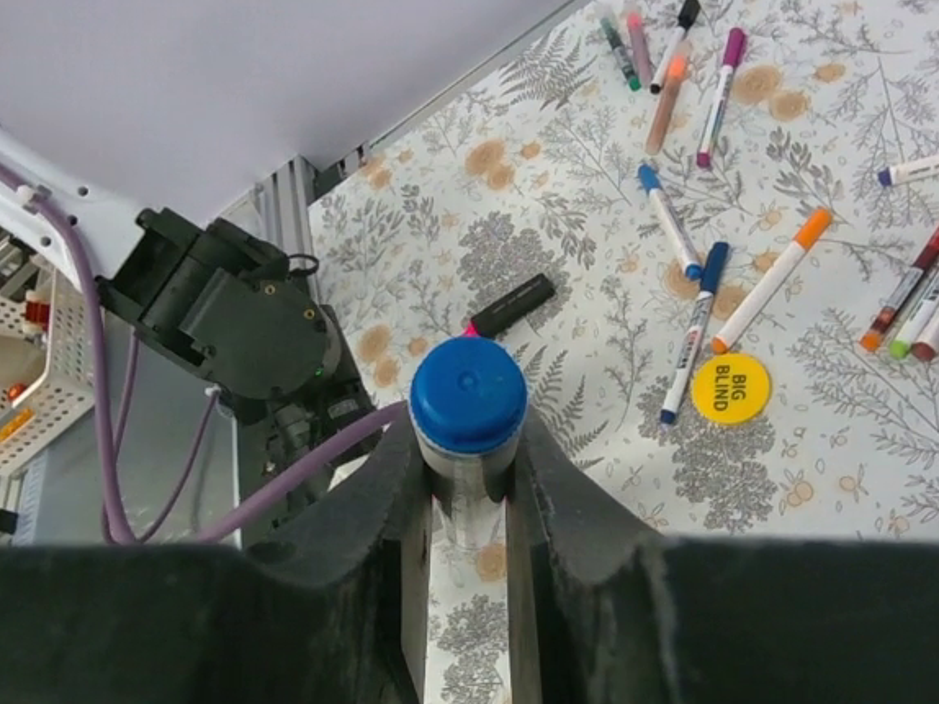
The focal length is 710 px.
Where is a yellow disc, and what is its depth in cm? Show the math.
Pixel: (730, 390)
Edge pixels: (692, 388), (769, 388)
Apparent size = 769 - 692 = 77 px
Real size ≈ 4.8 cm
Distance = focal length * real size / apparent size = 710 * 4.8 / 77 = 44.3 cm
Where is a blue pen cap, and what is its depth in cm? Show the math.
Pixel: (470, 382)
Edge pixels: (409, 396), (527, 396)
Apparent size = 527 - 409 = 118 px
Real size ≈ 1.6 cm
Distance = focal length * real size / apparent size = 710 * 1.6 / 118 = 9.6 cm
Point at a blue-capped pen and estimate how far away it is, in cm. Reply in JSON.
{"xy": [715, 259], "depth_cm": 51.1}
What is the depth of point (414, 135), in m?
0.808
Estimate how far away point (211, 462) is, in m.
0.727
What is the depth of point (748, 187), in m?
0.537
